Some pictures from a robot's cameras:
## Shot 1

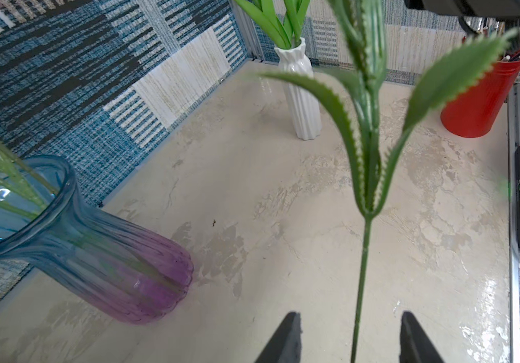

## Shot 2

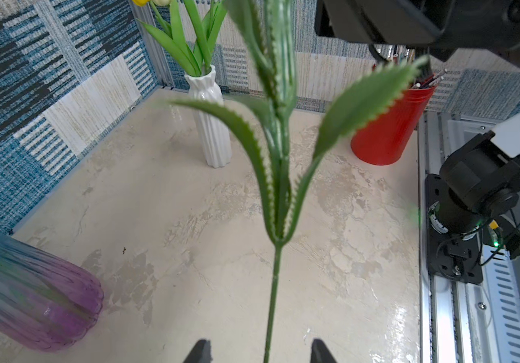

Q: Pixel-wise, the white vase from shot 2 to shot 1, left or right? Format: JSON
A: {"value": "right"}
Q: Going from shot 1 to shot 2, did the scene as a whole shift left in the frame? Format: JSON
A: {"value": "yes"}
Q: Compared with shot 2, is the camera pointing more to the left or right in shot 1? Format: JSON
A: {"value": "left"}
